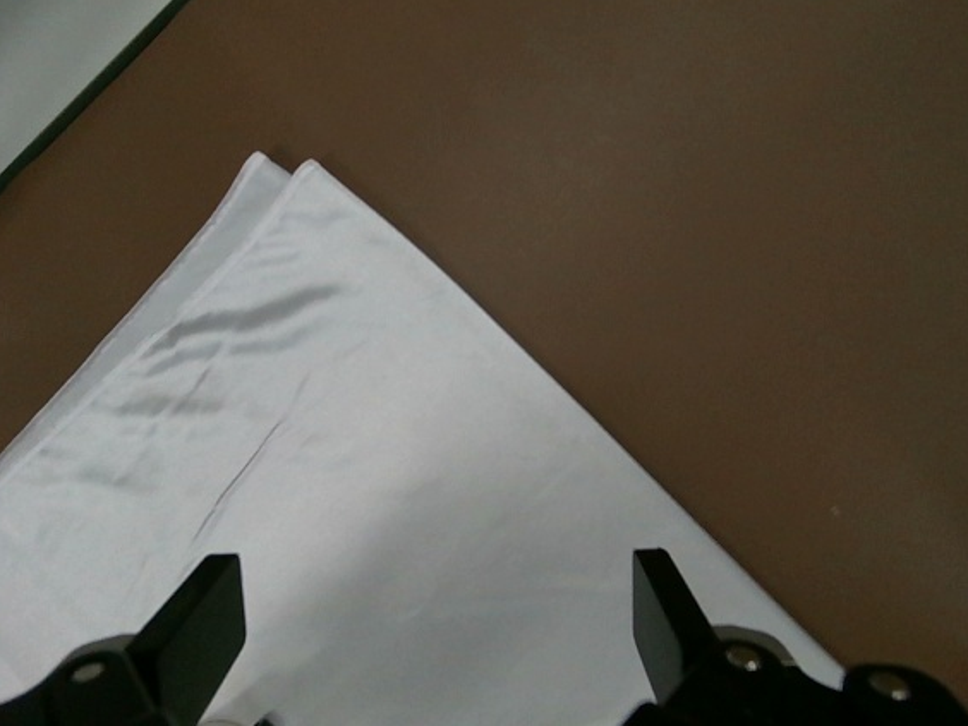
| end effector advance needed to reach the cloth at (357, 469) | 406 millimeters |
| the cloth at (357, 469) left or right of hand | Left |
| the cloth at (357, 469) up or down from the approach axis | Down |
